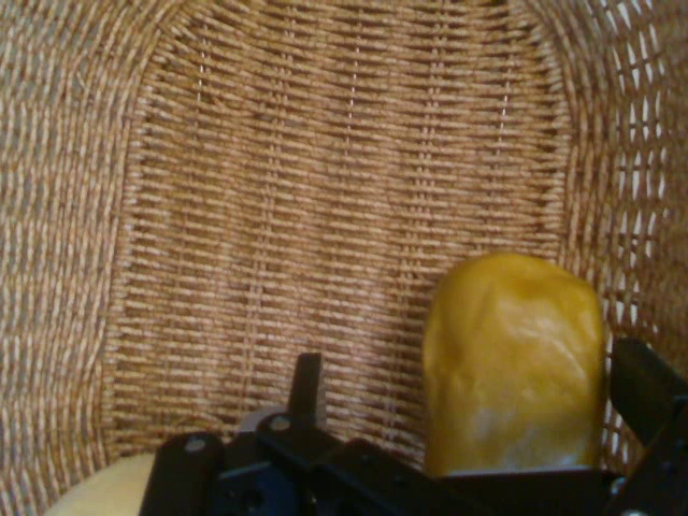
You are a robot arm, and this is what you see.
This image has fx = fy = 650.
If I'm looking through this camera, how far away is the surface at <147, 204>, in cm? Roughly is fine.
26 centimeters.
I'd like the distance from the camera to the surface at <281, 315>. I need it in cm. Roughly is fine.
25 centimeters.
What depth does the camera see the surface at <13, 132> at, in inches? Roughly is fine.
9 inches.
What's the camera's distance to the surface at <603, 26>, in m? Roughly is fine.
0.23 meters.
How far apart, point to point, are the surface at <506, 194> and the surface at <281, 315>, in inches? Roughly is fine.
4 inches.
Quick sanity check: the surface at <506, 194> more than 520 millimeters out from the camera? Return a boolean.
False
